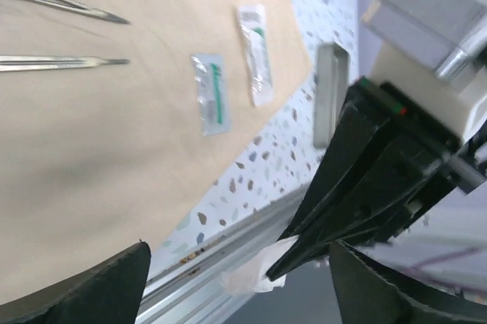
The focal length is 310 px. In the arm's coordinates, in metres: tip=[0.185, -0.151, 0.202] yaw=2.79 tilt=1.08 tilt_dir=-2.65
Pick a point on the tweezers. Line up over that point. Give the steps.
Tweezers: pixel (13, 66)
Going straight down, the gripper lands at: (71, 203)
Error right in the picture ≈ -0.034 m
Error up in the picture ≈ 0.105 m
Picture right, in the arm's axes = (cos(yaw), sin(yaw)) = (cos(2.79), sin(2.79)) = (-0.939, 0.344)
Picture up, in the arm's axes = (-sin(yaw), cos(yaw)) = (-0.344, -0.939)
Move = error right * picture right + error up * picture up = -0.034 * (-0.939, 0.344) + 0.105 * (-0.344, -0.939) = (-0.004, -0.110) m
New position = tip + move = (0.185, -0.151) + (-0.004, -0.110) = (0.181, -0.261) m
Length of the move = sqrt((-0.004)^2 + (-0.110)^2) = 0.110 m
Lined up before moving (within 0.02 m)? 0.110 >= 0.02, so no
